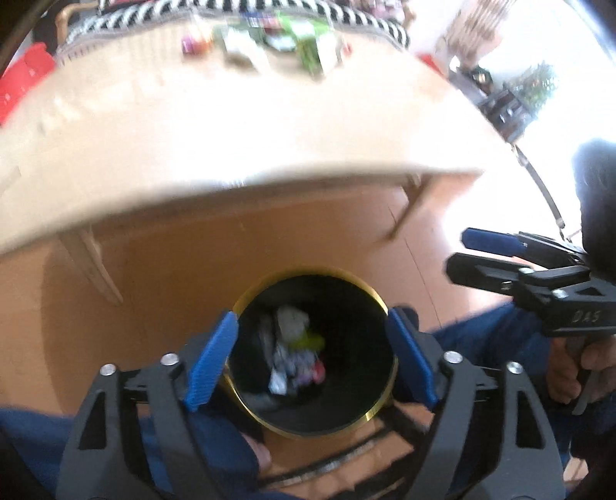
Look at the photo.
Is the surface at (244, 188) at a shallower depth than the surface at (418, 97)?
Answer:
yes
Of the surface at (177, 225) and the wooden table at (230, 142), which lies nearer to the camera?
Answer:
wooden table at (230, 142)
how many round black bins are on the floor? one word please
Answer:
one
Give the depth of the surface at (319, 383) relative to the camera. Use centimetres. Roughly is fine. Just the number.
Answer:
46
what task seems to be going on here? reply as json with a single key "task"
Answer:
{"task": "clearing wrappers off the table into the bin"}
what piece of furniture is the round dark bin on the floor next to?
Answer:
the wooden table
I wonder if the surface at (479, 100) is further away from the camera than the surface at (321, 86).
Answer:
yes
